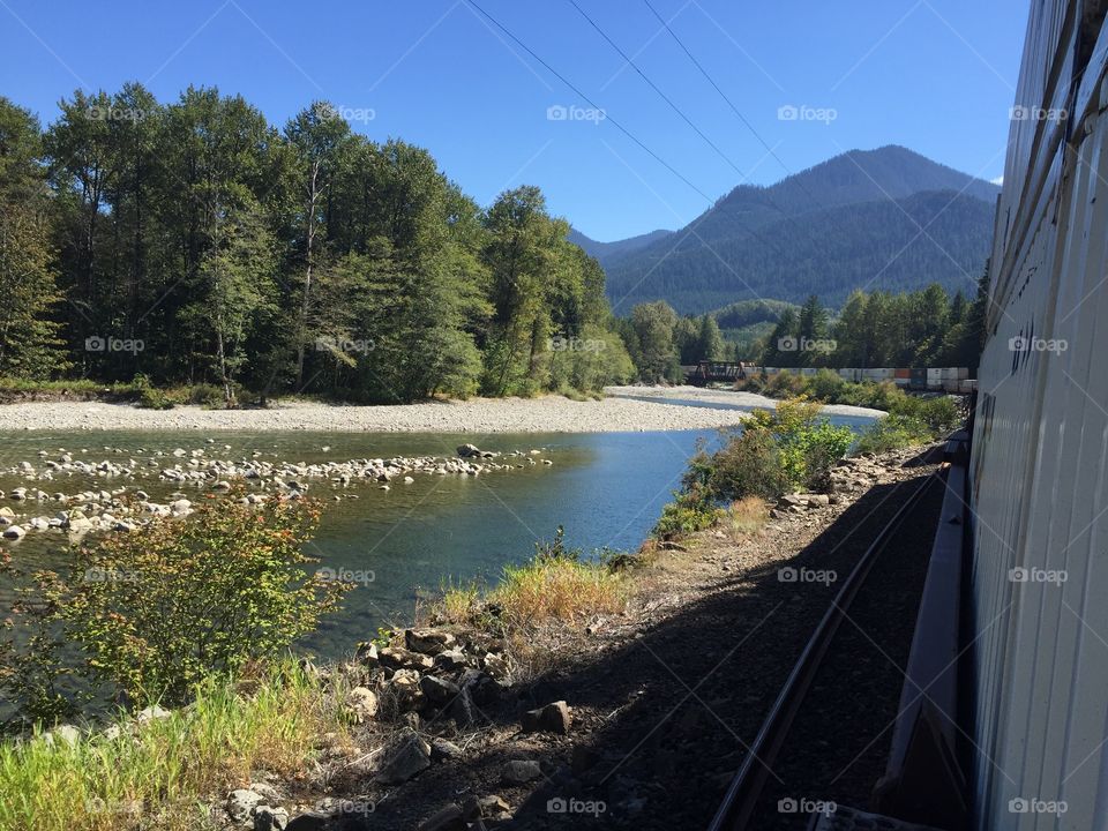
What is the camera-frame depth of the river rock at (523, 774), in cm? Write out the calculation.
Opposite edges: (500, 774), (542, 772)
Actual size across the line of sight ~ 26.8 cm
Size in the image = sqrt((542 - 500)**2 + (774 - 772)**2) = 42 px
Focal length ~ 710 px
Depth = focal length * actual size / size in the image = 710 * 26.8 / 42 = 453.0 cm
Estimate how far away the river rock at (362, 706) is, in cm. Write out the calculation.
Opposite edges: (362, 686), (362, 721)
Actual size across the line of sight ~ 30.0 cm
Size in the image = 721 - 686 = 35 px
Depth = focal length * actual size / size in the image = 710 * 30.0 / 35 = 608.6 cm
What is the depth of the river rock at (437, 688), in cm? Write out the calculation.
Opposite edges: (420, 689), (460, 689)
Actual size across the line of sight ~ 34.1 cm
Size in the image = 460 - 420 = 40 px
Depth = focal length * actual size / size in the image = 710 * 34.1 / 40 = 605.3 cm
